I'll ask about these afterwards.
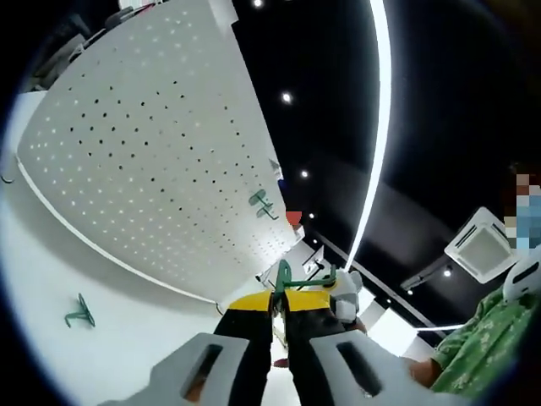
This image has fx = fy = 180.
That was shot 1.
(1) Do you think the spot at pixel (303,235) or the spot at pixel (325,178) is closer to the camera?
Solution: spot at pixel (325,178)
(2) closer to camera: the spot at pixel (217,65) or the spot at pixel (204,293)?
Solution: spot at pixel (217,65)
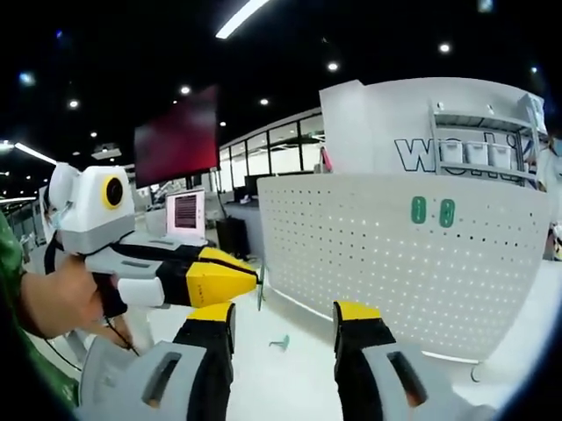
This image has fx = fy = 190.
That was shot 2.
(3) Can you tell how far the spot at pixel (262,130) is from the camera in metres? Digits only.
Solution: 4.60
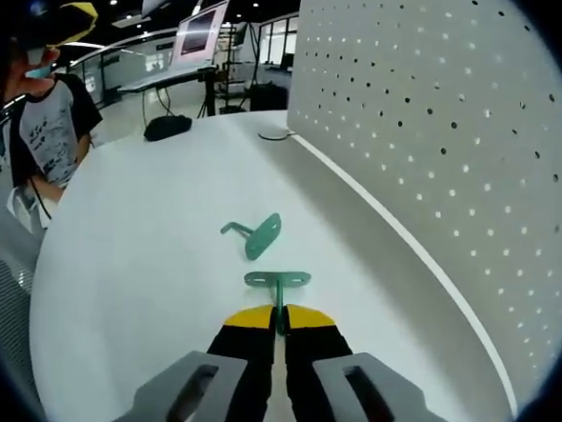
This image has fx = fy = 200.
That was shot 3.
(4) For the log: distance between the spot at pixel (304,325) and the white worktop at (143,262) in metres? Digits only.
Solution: 0.14
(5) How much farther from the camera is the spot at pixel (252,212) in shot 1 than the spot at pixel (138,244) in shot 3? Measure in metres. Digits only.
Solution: 0.26
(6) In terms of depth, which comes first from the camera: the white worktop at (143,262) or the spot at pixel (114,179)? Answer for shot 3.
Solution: white worktop at (143,262)
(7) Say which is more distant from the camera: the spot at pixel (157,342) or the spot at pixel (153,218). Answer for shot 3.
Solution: spot at pixel (153,218)
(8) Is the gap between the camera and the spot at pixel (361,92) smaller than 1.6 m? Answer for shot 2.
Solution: no
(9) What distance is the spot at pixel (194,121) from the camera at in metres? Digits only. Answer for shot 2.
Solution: 0.59
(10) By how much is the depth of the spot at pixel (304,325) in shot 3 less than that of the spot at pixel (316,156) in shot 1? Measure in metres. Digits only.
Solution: 3.11
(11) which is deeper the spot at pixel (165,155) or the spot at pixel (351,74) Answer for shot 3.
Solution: spot at pixel (165,155)
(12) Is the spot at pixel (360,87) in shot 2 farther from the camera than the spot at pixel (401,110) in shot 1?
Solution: yes
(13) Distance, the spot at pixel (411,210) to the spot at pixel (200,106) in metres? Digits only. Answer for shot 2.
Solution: 0.74
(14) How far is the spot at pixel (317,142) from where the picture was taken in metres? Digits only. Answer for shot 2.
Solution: 3.65
